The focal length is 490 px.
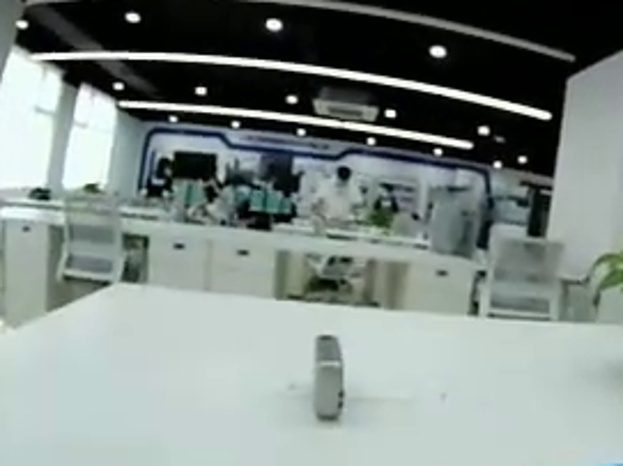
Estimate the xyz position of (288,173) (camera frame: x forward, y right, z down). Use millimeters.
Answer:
(5699, -288, -689)

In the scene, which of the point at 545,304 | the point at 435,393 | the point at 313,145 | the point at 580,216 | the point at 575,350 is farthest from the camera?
the point at 313,145

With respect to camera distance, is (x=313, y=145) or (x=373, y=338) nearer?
(x=373, y=338)

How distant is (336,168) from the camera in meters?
5.545

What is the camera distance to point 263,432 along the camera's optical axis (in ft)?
1.538

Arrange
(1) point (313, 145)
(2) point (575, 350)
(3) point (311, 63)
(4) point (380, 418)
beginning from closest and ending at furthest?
1. (4) point (380, 418)
2. (2) point (575, 350)
3. (3) point (311, 63)
4. (1) point (313, 145)

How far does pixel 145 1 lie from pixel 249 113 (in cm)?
213.2

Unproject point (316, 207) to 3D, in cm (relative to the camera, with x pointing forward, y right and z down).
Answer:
(554.0, 4.8, -28.2)

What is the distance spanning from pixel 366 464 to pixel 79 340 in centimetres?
49.9

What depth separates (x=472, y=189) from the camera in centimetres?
525.1

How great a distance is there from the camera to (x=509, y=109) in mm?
4935

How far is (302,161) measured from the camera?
18.621 ft

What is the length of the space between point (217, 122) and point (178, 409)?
580.3cm

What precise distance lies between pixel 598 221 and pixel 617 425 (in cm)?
287.3

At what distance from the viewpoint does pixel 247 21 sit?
14.226 feet

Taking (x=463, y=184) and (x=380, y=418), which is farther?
(x=463, y=184)

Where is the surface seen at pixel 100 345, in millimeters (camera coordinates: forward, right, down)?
(681, -335, 155)

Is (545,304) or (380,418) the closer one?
(380,418)

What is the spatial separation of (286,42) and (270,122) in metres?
1.191

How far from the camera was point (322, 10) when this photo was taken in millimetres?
3991

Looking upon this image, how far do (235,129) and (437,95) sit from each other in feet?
8.103

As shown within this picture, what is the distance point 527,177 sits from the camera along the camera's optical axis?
5024 millimetres

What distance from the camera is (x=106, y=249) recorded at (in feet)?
9.038
